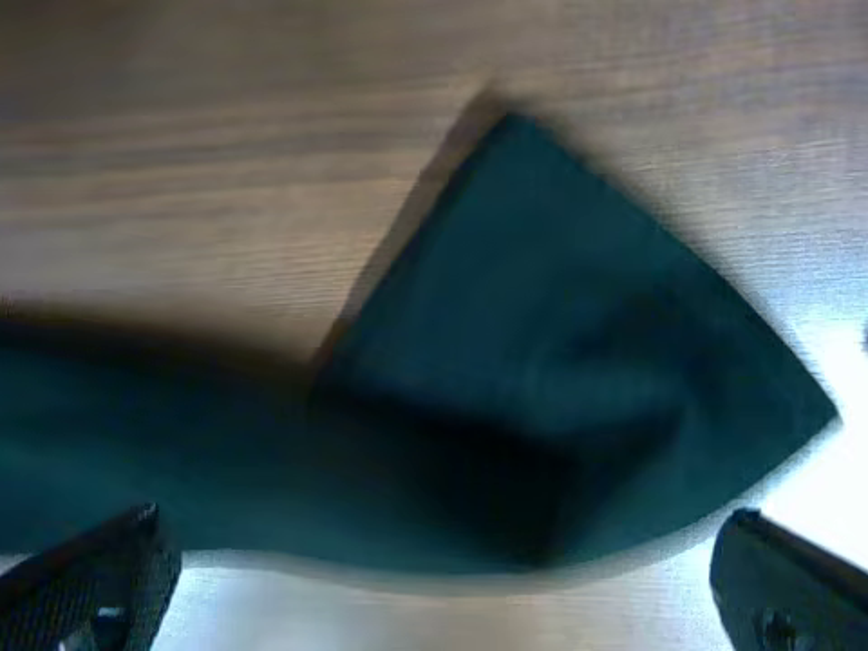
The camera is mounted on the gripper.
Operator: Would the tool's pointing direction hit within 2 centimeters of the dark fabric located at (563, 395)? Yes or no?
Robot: no
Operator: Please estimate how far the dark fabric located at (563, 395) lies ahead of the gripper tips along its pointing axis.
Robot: 4.0 inches ahead.
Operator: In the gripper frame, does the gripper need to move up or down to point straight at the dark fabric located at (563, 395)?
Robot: You'd move down.
